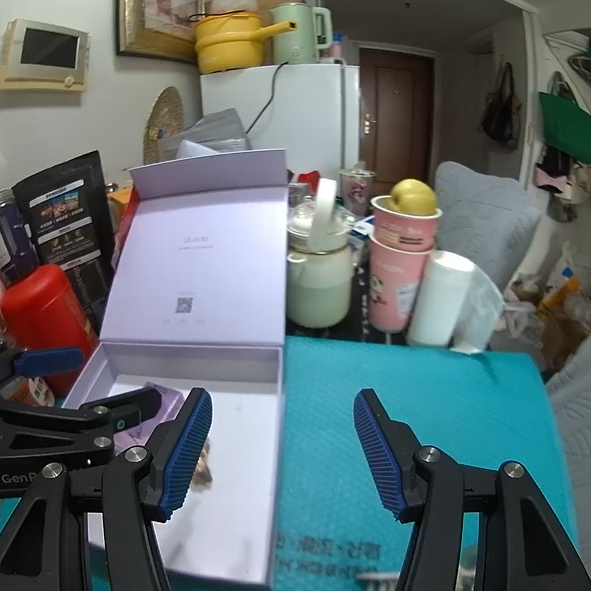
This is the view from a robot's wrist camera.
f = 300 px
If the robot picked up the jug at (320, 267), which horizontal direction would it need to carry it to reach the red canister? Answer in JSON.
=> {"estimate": "left"}
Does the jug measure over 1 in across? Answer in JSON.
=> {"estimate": true}
